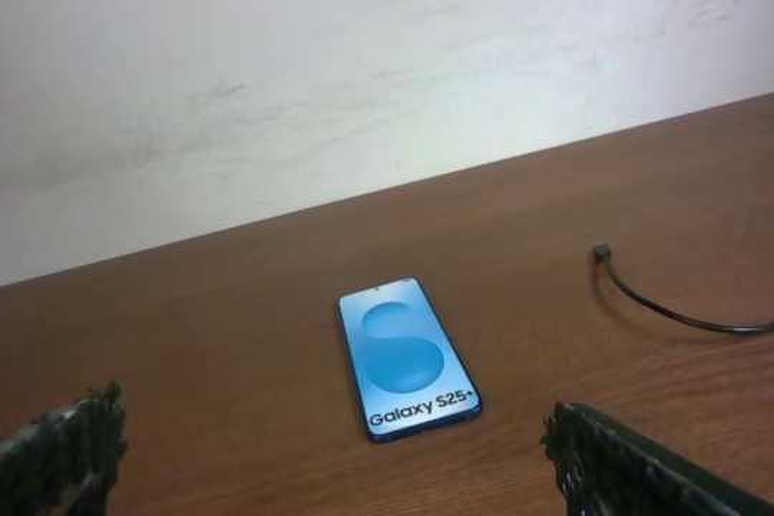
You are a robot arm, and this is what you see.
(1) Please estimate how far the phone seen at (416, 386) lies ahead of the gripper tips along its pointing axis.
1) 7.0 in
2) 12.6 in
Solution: 1
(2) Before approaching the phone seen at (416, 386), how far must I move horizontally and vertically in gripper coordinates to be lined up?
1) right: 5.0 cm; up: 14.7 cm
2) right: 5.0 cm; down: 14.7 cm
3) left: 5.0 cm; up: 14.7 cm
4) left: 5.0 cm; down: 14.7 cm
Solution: 2
